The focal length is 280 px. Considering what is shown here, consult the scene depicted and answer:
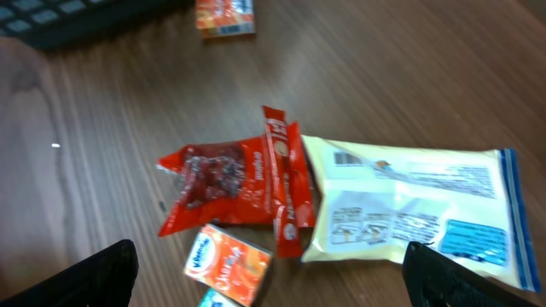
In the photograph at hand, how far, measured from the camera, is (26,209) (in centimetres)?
32.7

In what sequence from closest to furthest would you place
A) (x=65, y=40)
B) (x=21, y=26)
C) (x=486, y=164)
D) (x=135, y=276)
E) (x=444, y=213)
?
(x=135, y=276)
(x=444, y=213)
(x=486, y=164)
(x=21, y=26)
(x=65, y=40)

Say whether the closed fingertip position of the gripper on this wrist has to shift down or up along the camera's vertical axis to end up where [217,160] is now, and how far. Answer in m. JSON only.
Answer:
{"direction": "up", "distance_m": 0.027}

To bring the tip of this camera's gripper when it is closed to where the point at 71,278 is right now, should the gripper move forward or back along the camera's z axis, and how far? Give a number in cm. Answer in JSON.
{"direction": "back", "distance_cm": 2.9}

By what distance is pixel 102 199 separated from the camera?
32.3 cm

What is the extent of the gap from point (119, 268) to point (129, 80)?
34.4cm

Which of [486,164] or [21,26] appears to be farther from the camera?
[21,26]

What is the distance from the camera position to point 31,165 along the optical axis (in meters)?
0.34

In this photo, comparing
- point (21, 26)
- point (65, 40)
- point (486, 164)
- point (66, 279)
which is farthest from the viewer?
point (65, 40)

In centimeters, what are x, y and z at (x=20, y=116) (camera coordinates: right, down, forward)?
(-33.2, -4.9, 36.5)

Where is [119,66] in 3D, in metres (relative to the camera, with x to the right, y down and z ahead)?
(-0.207, -0.119, 0.376)

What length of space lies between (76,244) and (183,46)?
10.94 inches

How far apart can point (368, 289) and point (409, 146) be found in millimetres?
163

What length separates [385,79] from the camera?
0.34m

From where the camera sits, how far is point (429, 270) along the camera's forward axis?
0.262 ft

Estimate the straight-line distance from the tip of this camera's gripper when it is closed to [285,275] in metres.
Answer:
0.21

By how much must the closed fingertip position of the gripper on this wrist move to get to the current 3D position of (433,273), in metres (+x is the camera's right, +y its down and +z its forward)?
(0.047, -0.001, -0.017)

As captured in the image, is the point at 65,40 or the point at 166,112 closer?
the point at 166,112

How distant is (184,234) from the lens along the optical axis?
1.001 ft

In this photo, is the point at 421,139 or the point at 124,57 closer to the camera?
the point at 421,139

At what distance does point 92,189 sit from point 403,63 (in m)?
0.41

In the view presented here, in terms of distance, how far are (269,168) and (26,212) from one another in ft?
0.98

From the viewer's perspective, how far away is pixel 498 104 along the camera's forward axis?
323 mm

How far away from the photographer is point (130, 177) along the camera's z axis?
329 millimetres

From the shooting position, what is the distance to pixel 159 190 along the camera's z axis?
32.1cm

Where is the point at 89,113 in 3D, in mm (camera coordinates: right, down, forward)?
(-236, -51, 358)

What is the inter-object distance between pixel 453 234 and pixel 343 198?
0.11m
